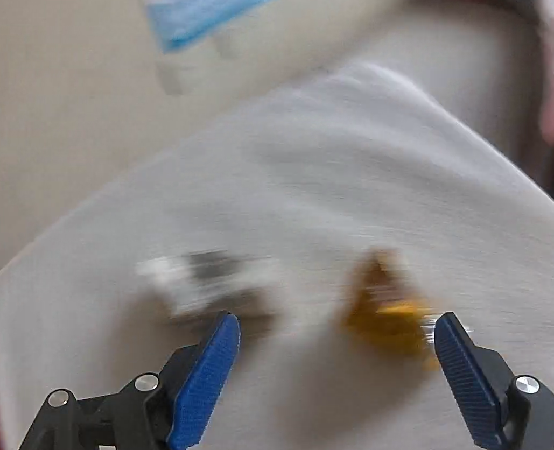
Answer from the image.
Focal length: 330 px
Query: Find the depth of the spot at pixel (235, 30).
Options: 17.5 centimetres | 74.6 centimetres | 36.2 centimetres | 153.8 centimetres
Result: 74.6 centimetres
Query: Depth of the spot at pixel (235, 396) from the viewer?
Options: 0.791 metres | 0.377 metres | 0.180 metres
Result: 0.180 metres
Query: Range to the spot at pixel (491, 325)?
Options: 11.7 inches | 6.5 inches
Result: 6.5 inches
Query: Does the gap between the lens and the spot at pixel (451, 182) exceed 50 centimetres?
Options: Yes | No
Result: No
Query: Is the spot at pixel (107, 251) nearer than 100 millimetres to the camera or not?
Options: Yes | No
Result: No
